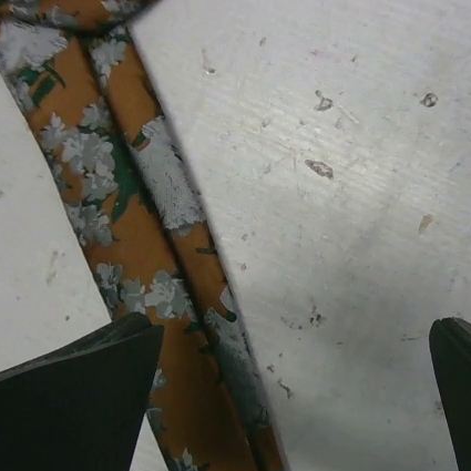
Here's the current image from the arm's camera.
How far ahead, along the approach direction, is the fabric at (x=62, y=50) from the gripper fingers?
9.5 cm
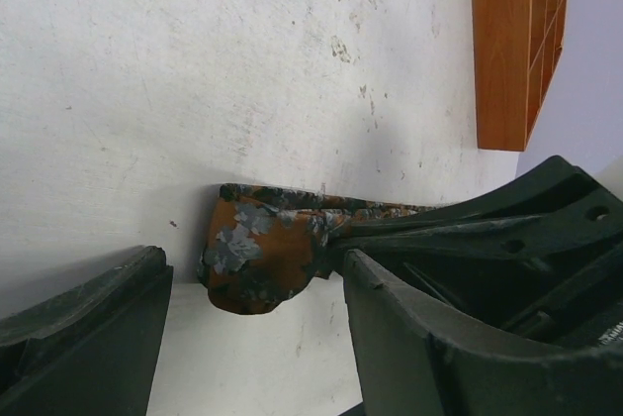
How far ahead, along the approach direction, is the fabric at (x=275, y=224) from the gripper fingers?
1.0 cm
